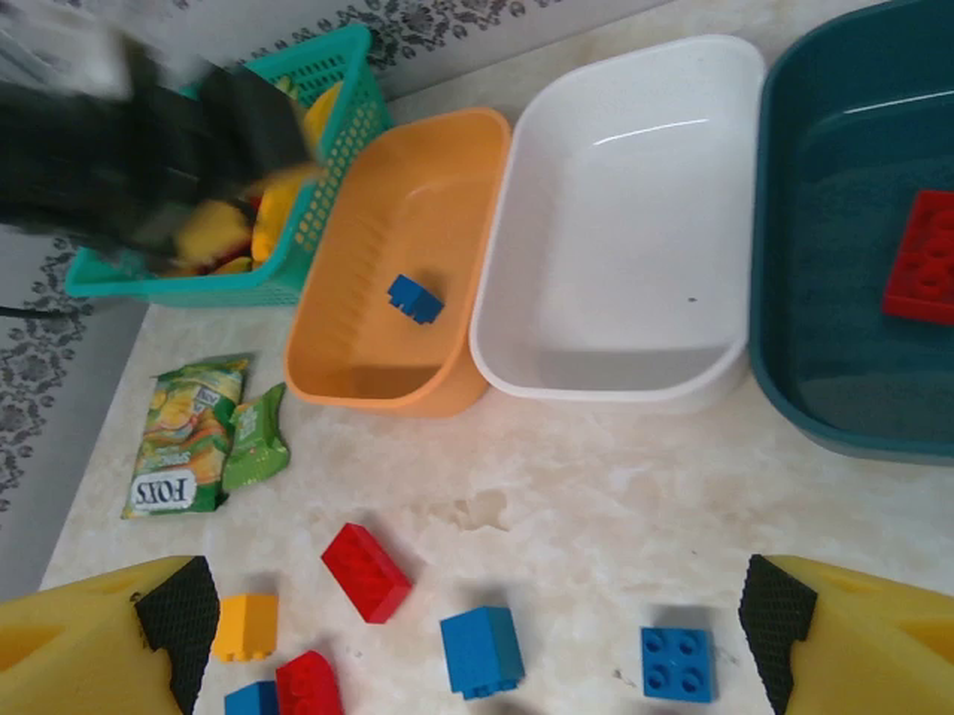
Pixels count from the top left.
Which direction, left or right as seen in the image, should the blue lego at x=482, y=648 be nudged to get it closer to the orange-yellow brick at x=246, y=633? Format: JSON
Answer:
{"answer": "left"}
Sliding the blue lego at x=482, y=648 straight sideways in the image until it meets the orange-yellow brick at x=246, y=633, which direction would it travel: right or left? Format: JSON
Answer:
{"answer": "left"}
